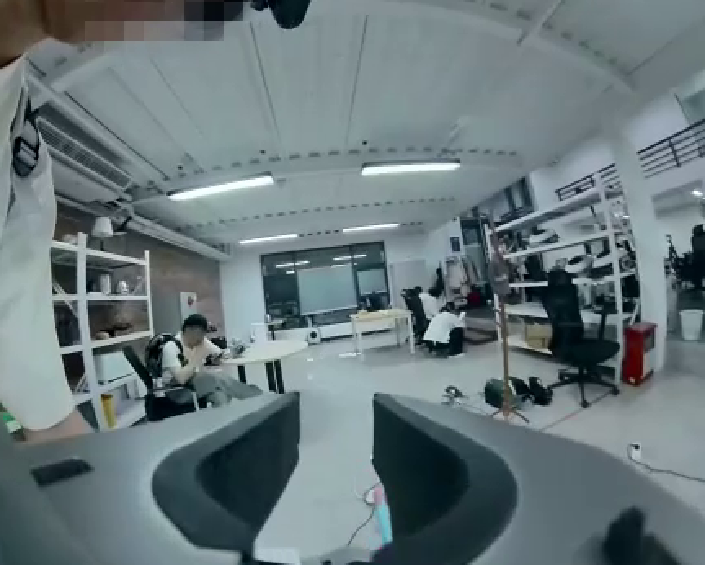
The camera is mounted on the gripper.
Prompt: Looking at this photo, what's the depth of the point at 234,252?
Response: 5.13 m

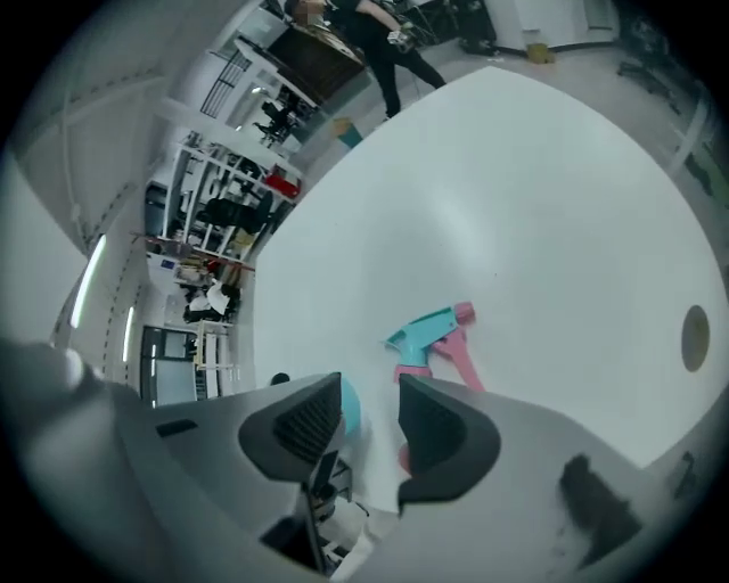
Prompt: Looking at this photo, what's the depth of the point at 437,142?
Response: 0.19 m

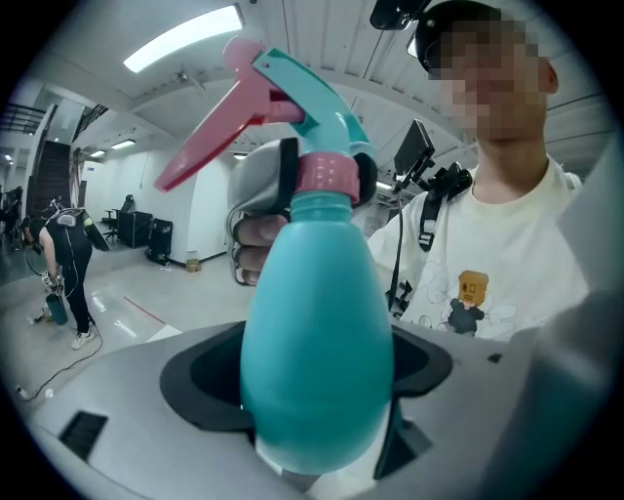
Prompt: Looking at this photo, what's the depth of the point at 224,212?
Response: 3.88 m

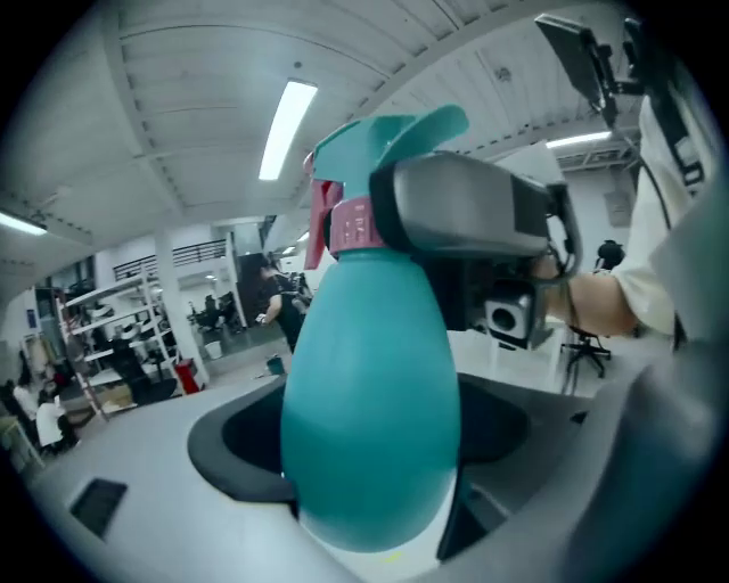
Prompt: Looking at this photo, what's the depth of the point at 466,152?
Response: 2.31 m

